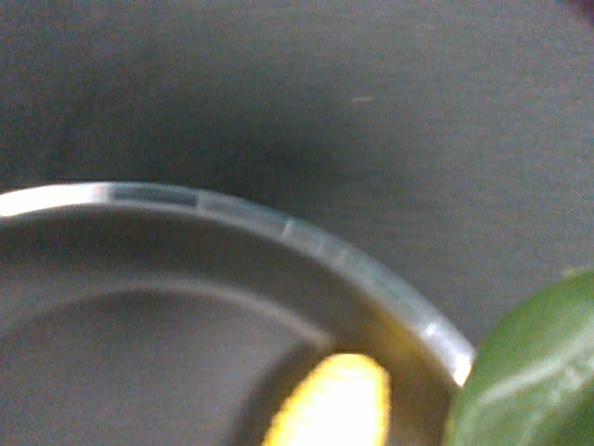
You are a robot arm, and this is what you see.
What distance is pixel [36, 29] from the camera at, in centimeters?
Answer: Around 18.1 cm
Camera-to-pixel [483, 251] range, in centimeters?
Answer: Around 17.7 cm
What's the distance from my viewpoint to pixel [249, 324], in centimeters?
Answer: Around 17.7 cm
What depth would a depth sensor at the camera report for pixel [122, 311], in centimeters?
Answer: Around 17.8 cm
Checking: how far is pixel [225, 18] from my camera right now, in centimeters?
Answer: Around 17.9 cm
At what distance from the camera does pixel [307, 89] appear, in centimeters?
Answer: Around 17.8 cm
